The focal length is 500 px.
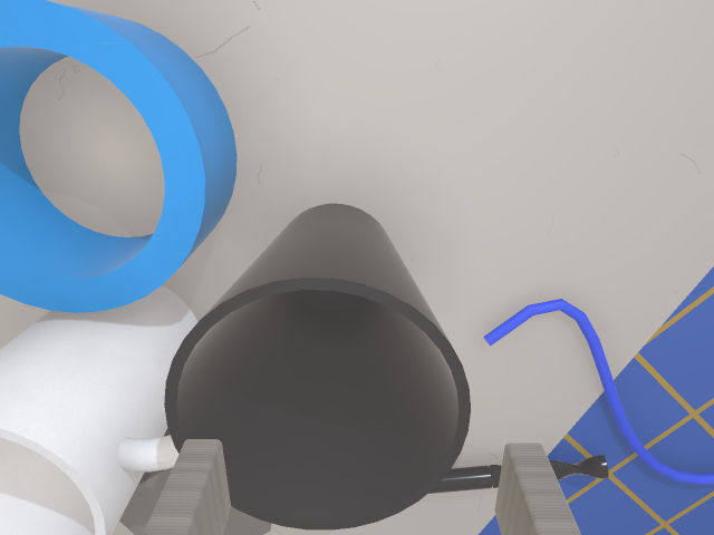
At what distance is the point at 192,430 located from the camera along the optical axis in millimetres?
132

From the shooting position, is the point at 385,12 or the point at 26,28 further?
the point at 385,12

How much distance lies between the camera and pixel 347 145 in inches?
8.24

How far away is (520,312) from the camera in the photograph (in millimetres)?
234

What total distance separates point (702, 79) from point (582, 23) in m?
0.055

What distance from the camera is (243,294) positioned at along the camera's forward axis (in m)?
0.112

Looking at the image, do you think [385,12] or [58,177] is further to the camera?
[58,177]

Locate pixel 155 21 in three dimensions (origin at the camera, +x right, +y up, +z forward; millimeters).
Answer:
(-77, 94, 192)

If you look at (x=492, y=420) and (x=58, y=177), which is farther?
(x=492, y=420)

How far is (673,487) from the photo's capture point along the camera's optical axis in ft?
0.915

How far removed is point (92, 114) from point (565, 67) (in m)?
0.191

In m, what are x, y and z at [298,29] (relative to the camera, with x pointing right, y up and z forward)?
(-0.022, 0.091, 0.193)

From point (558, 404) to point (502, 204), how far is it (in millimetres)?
112

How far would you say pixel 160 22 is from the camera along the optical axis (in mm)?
192

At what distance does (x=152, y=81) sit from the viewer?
0.155m

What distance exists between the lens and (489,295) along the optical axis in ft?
0.770

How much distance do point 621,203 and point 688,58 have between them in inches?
2.37
